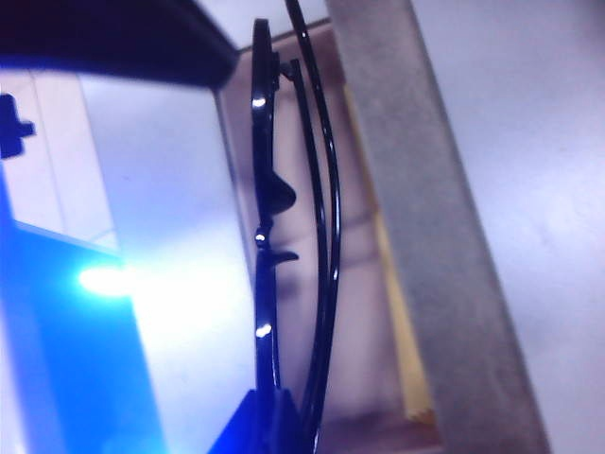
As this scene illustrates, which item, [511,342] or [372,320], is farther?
[372,320]

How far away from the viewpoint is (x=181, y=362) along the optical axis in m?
0.183

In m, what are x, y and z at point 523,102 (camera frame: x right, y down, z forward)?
(0.077, -0.044, 0.155)

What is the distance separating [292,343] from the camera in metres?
0.169

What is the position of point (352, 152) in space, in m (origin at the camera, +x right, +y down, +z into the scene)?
(0.018, -0.029, 0.173)

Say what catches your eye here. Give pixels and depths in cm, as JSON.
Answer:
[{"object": "temples", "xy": [320, 237], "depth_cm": 16.3}]

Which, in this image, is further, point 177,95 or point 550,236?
point 177,95

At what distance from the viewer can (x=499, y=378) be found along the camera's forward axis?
0.242 ft

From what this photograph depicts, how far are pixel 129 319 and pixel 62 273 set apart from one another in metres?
0.048

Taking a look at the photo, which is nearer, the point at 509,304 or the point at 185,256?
the point at 509,304

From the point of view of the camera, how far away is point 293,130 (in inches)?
7.19

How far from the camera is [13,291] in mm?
224

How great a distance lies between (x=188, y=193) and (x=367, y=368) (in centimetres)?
10.8

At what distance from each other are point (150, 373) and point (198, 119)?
0.115 metres

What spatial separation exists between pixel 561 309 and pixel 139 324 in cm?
16.7

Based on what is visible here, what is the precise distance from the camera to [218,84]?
107mm

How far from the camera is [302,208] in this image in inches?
6.93

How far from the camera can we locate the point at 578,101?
149 mm
